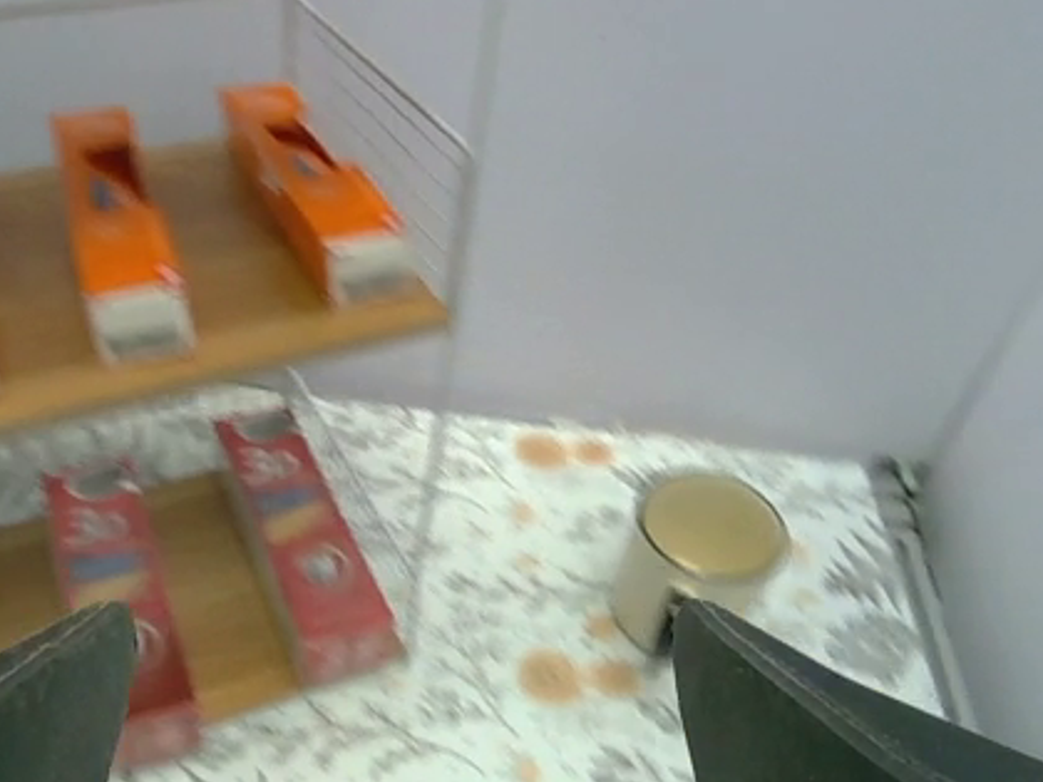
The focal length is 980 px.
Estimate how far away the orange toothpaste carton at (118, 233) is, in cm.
37.5
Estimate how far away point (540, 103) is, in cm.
60.5
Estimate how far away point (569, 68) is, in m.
0.59
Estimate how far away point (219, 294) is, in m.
0.41
